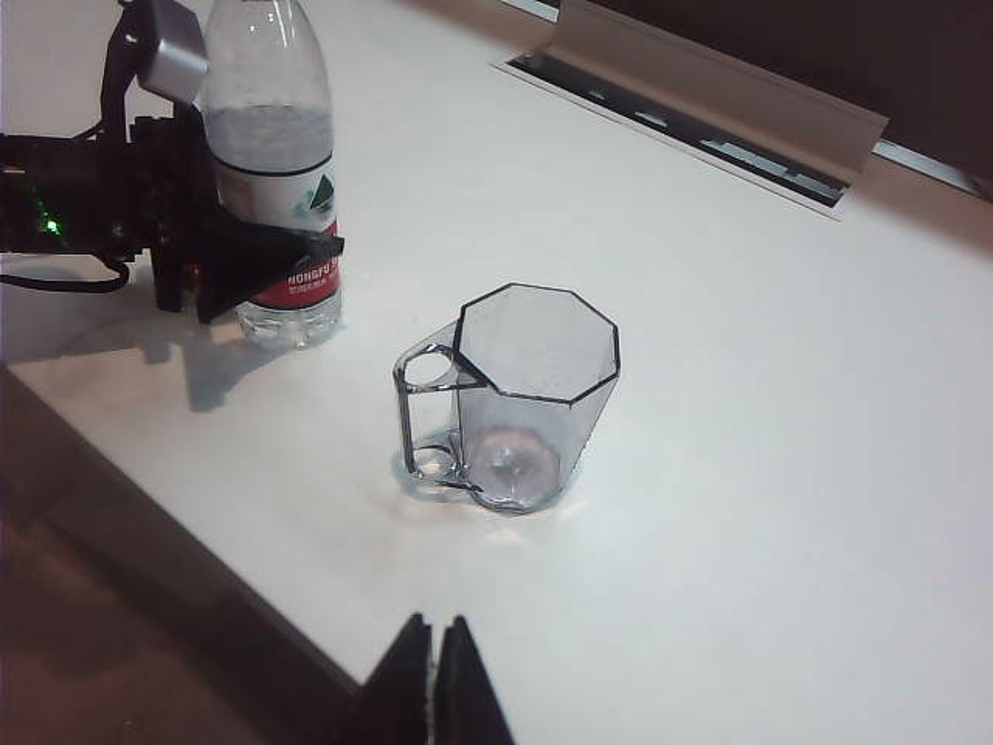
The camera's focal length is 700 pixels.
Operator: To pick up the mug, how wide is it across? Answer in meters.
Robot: 0.094m
